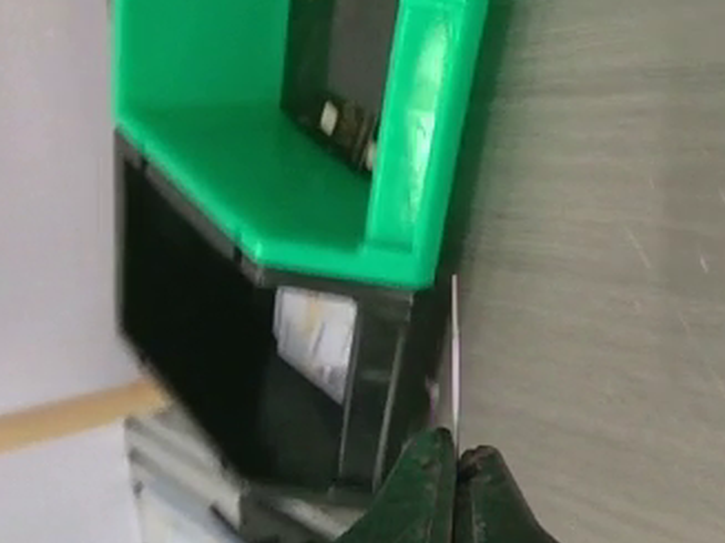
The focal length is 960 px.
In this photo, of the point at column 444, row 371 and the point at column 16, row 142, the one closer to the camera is the point at column 444, row 371.
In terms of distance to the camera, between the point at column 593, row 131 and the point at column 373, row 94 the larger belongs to the point at column 373, row 94.
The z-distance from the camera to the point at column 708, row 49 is 28.6 cm.
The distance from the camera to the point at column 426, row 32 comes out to 33.6 cm.
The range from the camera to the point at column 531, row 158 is 35.9 cm.
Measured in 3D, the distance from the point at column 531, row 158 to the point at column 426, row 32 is 6.1 cm.
